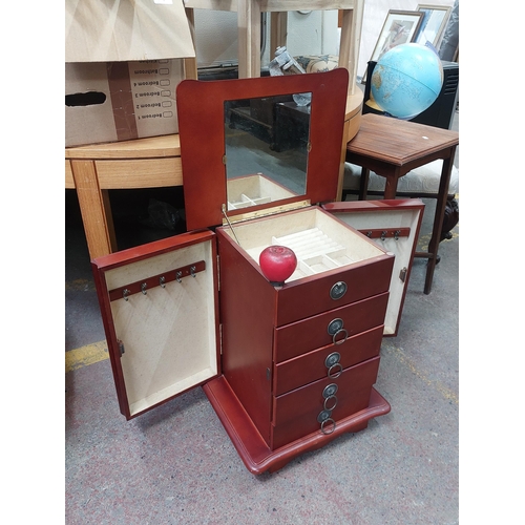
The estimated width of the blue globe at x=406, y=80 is 0.8 feet.
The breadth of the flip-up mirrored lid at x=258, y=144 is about 1.0 feet.
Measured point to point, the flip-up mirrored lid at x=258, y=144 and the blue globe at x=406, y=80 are 2.4 feet apart.
